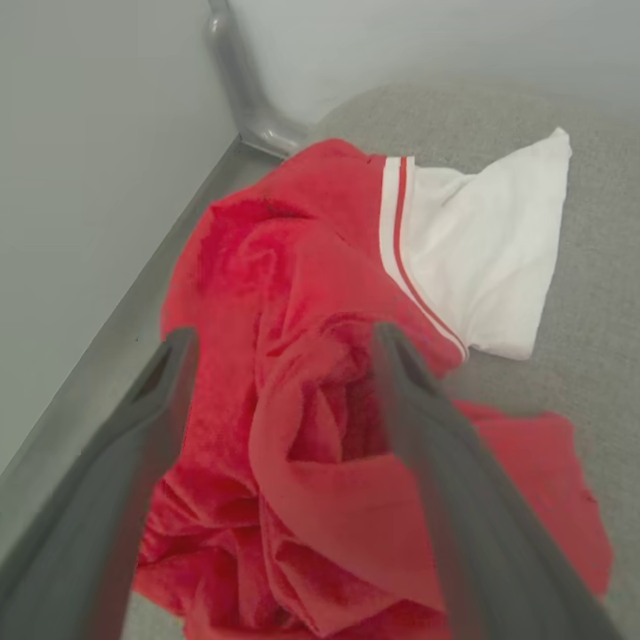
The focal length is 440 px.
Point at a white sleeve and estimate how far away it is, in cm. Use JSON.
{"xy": [486, 240], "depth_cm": 23.0}
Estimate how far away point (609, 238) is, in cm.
23.2
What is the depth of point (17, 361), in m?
0.447
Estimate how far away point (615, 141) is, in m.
0.265
